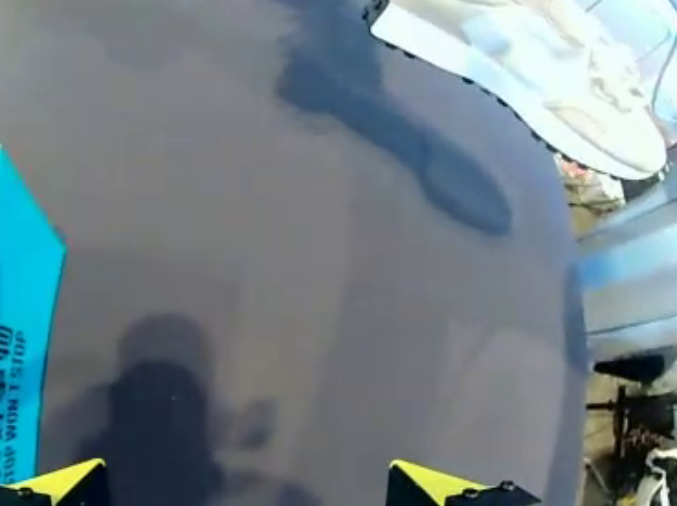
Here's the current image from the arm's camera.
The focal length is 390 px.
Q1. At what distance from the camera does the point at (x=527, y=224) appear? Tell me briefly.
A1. Approximately 48.4 cm.

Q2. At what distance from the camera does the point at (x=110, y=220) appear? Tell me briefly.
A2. Approximately 26.8 cm.

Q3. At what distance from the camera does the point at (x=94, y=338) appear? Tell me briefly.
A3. Approximately 23.4 cm.

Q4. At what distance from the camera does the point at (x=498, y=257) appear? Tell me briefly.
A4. Approximately 43.4 cm.

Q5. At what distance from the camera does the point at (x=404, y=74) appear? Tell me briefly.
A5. Approximately 48.1 cm.

